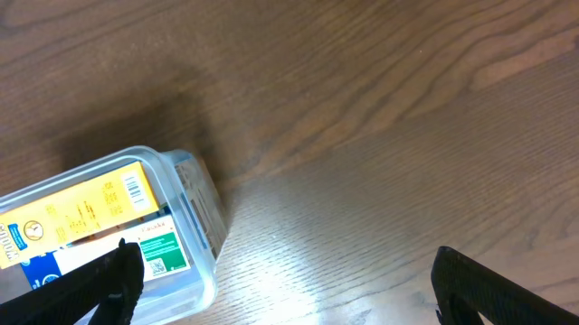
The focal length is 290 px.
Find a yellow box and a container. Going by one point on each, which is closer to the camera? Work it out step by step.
Yellow box: at (111, 199), depth: about 21.8 cm
Container: at (179, 293), depth: about 25.7 cm
Compare the depths: 21.8 < 25.7
Answer: yellow box
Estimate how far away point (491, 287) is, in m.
0.069
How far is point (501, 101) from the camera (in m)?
0.289
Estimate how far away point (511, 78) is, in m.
0.286
